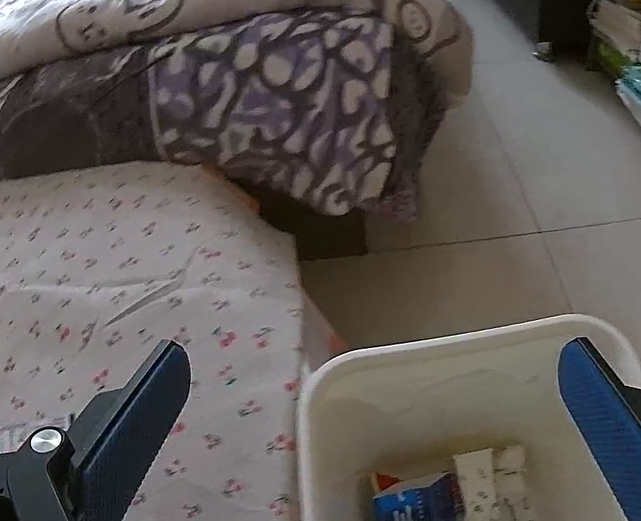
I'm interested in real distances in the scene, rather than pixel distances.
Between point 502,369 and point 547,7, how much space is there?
0.95 m

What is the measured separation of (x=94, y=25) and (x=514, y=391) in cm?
62.6

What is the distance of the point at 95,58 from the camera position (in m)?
0.48

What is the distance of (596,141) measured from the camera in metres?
0.76

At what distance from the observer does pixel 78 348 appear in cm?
32.4

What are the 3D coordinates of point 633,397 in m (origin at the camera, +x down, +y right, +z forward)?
(0.029, 0.061, 0.073)

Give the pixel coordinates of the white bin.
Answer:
(326, 476)

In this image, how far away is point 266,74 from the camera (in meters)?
0.44

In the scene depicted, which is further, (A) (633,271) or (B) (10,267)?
(A) (633,271)

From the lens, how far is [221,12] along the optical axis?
460 mm

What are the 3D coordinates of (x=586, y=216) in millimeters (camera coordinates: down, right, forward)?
(-66, 430, 648)

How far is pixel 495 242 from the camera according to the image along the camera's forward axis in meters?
0.65

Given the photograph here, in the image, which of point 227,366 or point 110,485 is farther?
point 227,366

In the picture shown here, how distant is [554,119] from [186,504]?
0.92 metres

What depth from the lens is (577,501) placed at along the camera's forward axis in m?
0.32

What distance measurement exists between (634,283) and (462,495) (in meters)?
0.41

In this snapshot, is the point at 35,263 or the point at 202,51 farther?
the point at 202,51

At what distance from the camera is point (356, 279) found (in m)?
0.65
